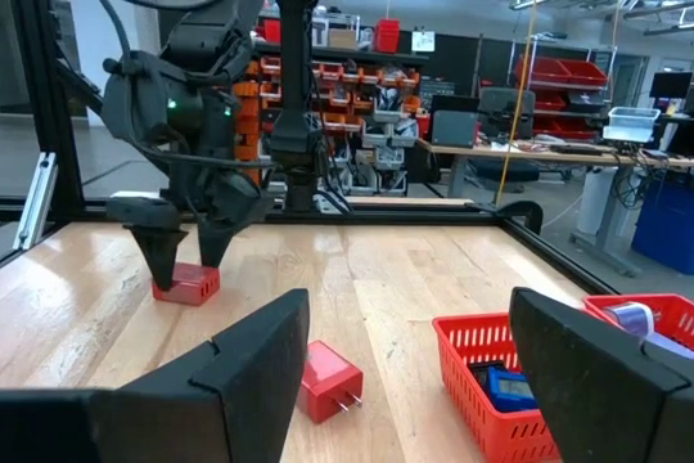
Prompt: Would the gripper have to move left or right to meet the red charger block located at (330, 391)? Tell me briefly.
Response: Left!

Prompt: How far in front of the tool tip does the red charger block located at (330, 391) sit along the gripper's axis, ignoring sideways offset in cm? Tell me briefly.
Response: 15.0 cm from the fingertips.

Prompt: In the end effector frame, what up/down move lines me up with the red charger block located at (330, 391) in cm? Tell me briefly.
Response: 16.2 cm down.

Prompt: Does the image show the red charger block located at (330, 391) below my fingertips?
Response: Yes.

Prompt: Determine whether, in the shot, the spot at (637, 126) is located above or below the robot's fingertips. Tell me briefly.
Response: The spot at (637, 126) appears above the robot's fingertips in the shot.

